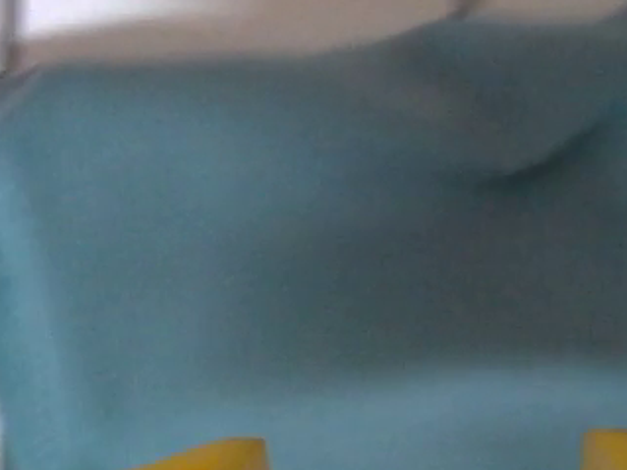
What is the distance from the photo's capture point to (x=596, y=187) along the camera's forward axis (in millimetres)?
153

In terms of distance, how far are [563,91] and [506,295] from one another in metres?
0.04

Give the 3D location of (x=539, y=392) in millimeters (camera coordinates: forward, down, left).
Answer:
(153, 31, -45)

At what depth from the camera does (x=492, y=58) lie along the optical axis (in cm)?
15.4

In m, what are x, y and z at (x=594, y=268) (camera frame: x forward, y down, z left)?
(0.153, 0.007, -0.057)

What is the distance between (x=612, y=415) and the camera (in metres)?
0.15

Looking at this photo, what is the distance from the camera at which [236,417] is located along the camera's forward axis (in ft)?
0.53

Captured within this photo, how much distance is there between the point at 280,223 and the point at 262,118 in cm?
2.1

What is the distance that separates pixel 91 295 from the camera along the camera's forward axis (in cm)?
16.4

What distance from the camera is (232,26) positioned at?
166 millimetres

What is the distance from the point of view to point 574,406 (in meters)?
0.15

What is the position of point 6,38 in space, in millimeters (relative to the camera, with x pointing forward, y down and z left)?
(173, -42, 65)

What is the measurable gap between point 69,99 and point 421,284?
3.20 inches

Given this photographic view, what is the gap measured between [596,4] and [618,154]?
32mm

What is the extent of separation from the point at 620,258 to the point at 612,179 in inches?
0.64

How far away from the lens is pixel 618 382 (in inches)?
5.95

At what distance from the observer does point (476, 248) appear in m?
0.16

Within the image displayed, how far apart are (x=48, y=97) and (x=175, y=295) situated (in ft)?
0.16
